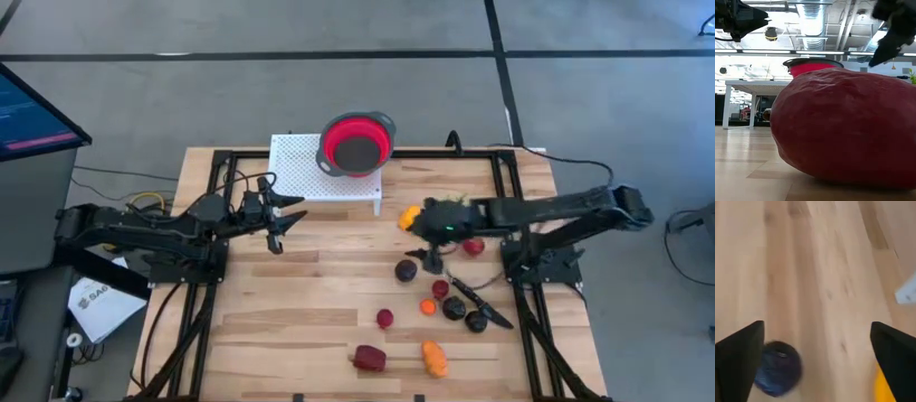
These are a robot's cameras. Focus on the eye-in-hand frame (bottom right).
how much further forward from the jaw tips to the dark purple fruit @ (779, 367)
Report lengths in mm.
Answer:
Roughly 61mm ahead of the tips.
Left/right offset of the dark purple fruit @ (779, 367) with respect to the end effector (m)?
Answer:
About 0.033m to the left, I think.
